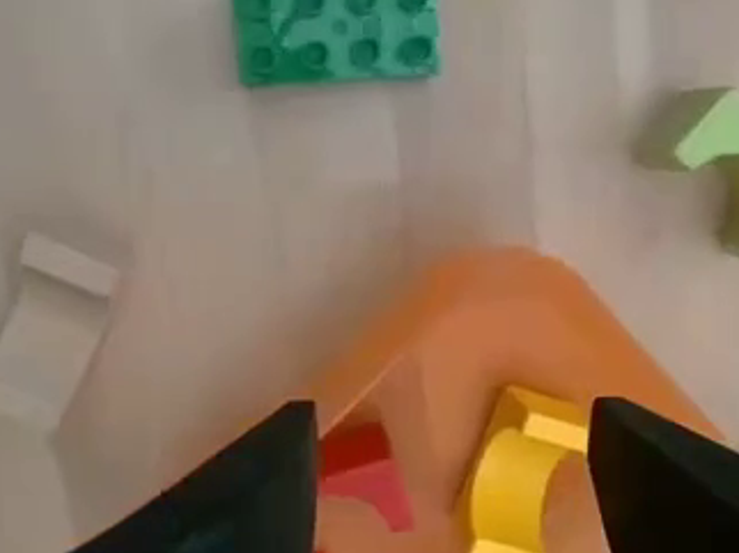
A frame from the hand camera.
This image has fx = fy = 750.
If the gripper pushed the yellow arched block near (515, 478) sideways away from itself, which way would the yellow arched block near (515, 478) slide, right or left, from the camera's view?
Right.
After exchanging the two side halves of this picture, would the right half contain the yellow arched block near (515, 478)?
No.
